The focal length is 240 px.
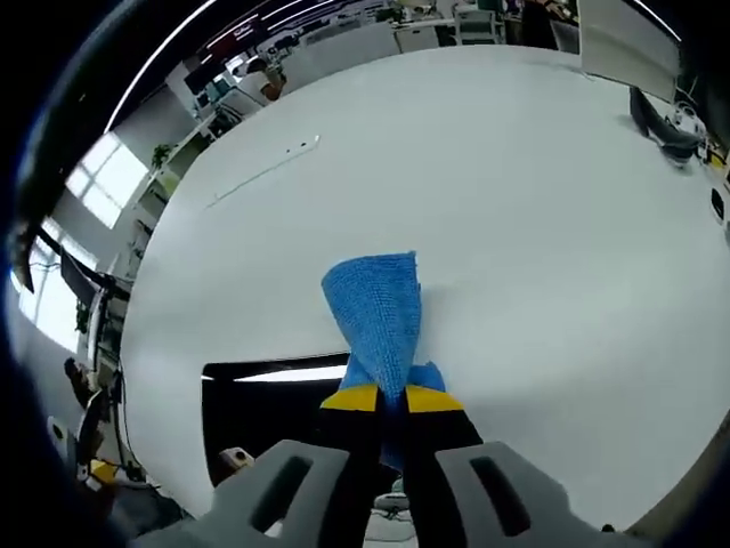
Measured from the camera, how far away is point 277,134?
38.4cm

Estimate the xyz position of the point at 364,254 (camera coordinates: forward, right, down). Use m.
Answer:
(0.201, -0.012, -0.020)

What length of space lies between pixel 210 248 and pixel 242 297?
0.135 m

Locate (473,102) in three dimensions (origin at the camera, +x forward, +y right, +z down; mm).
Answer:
(268, 144, -264)

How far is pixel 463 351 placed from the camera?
14.7 cm

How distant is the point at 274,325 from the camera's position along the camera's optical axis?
0.198m

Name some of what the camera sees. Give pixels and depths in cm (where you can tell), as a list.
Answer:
- table [536,228]: 16.6 cm
- mirror [268,411]
- cleaning cloth [376,311]: 11.4 cm

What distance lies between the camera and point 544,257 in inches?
6.11

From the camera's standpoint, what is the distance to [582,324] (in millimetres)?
126

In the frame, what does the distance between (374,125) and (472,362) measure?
1.046 ft

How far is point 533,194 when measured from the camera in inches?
7.09

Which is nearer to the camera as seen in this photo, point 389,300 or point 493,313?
point 389,300

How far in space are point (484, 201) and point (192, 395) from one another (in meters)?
0.374

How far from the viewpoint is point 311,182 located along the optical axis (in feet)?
0.885

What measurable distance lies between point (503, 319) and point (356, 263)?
10.7cm

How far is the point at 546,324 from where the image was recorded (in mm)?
136

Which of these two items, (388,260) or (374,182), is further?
(374,182)

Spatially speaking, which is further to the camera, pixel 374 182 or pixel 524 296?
pixel 374 182
